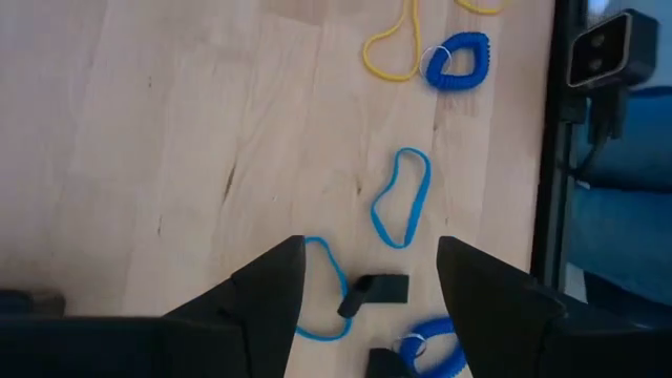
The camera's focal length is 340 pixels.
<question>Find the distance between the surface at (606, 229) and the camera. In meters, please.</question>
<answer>It's roughly 0.269 m from the lens.</answer>
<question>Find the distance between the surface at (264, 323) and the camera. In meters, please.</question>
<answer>It's roughly 0.067 m from the lens.</answer>
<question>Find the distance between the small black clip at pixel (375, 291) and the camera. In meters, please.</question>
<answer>It's roughly 0.231 m from the lens.</answer>
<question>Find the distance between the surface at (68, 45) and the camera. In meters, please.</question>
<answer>It's roughly 0.216 m from the lens.</answer>
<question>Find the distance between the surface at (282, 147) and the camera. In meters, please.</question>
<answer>It's roughly 0.235 m from the lens.</answer>
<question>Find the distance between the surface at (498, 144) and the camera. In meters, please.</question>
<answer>It's roughly 0.266 m from the lens.</answer>
